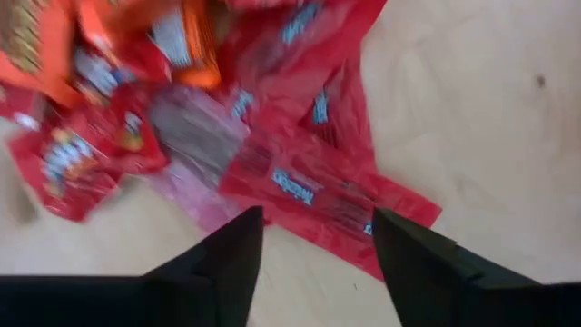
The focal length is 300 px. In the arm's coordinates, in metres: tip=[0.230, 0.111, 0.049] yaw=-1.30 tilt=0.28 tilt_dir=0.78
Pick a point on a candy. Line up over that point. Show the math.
Candy: at (300, 185)
Where the gripper would land: (325, 190)
Offset right in the picture ≈ -0.013 m
Offset up in the picture ≈ 0.002 m
Picture right, in the arm's axes = (cos(yaw), sin(yaw)) = (cos(-1.30), sin(-1.30)) = (0.267, -0.964)
Picture up, in the arm's axes = (-sin(yaw), cos(yaw)) = (0.964, 0.267)
Move = offset right × picture right + offset up × picture up = -0.013 × (0.267, -0.964) + 0.002 × (0.964, 0.267) = (-0.002, 0.013) m
Target = tip + move = (0.230, 0.111) + (-0.002, 0.013) = (0.228, 0.124) m
Length of the move = √((-0.002)² + 0.013²) = 0.013 m
Already lined up (within 0.02 m)? 0.013 < 0.02, so yes
